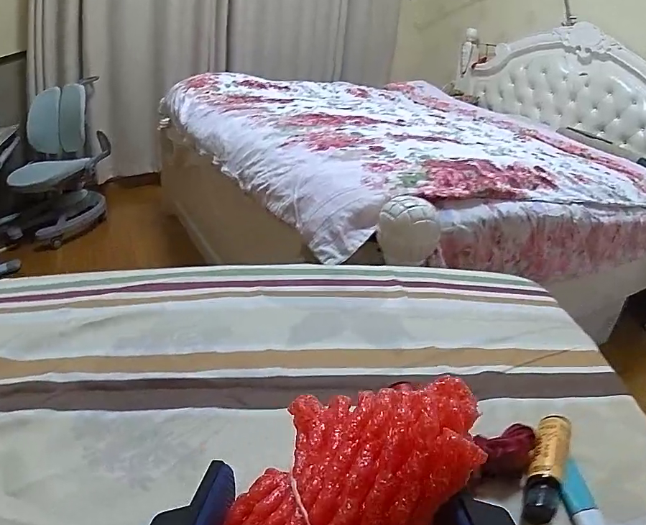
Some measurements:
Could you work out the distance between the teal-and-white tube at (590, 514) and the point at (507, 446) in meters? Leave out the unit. 0.07
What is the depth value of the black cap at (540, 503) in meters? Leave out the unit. 0.19
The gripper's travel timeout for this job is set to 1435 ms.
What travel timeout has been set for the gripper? The gripper's travel timeout is set to 1435 ms.
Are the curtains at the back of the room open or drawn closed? Drawn closed
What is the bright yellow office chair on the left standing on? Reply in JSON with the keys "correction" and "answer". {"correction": "The chair is pale blue-grey, not bright yellow.", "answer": "a brown wood-look floor"}
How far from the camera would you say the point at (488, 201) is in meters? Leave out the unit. 0.76
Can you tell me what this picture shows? A bedroom with a floral-covered bed, a desk chair and curtains, seen over a striped cloth surface where a red netted item sits close to the camera beside a few small objects.
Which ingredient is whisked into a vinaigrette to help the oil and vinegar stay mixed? Mustard
